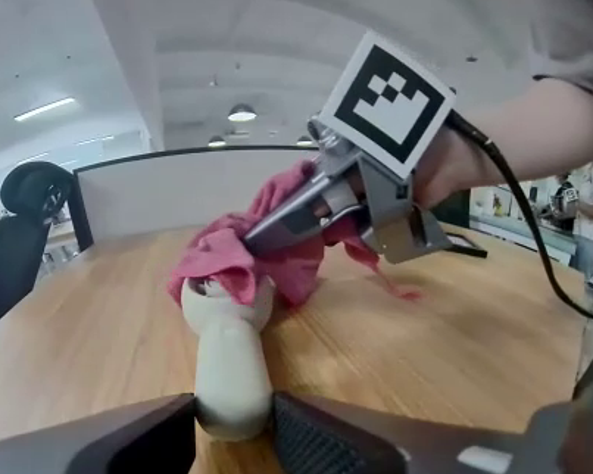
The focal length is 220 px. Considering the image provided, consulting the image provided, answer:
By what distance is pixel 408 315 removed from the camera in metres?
0.21

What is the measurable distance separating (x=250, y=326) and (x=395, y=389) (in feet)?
0.35

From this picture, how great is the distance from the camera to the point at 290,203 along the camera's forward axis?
0.573 feet

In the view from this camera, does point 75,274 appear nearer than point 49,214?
Yes

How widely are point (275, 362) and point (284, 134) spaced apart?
8190 millimetres

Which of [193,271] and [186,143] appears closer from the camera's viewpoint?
[193,271]

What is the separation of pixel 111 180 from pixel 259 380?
0.76 meters

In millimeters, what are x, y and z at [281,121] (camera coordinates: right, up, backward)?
(-341, 3709, -7077)

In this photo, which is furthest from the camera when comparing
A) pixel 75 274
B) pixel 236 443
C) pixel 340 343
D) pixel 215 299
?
pixel 75 274

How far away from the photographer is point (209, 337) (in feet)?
0.38

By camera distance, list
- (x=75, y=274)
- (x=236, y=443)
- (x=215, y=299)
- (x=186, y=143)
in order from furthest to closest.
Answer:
(x=186, y=143)
(x=75, y=274)
(x=215, y=299)
(x=236, y=443)

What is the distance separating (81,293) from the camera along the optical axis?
21.2cm

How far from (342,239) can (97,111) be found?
19.866 ft

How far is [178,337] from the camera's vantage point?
155 millimetres

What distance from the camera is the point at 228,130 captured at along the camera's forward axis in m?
6.52

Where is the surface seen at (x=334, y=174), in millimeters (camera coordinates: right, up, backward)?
(27, 43, -158)

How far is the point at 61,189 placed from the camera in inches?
17.64

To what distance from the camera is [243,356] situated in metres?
0.10

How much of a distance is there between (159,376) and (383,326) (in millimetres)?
192

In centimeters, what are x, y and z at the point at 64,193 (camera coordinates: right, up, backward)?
(-68.8, 18.5, -46.3)

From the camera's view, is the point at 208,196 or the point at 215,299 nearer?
the point at 215,299

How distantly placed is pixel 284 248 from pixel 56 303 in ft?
1.03

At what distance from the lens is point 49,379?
0.08 meters
